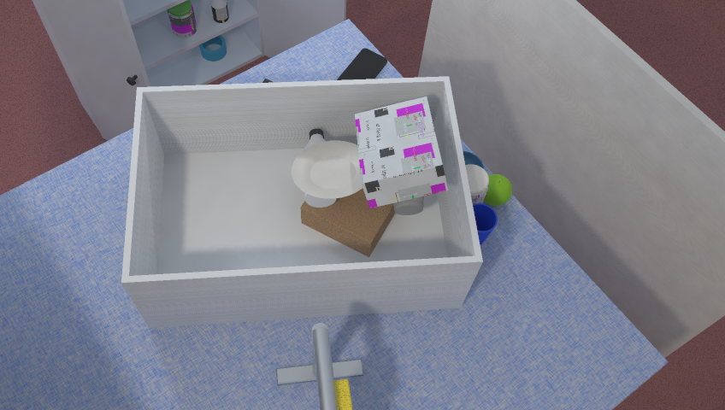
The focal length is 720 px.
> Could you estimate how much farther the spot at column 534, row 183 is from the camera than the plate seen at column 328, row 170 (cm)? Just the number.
62
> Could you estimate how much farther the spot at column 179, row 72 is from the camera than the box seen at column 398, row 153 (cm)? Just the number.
147
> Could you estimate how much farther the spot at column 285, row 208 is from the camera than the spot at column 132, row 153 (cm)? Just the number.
21
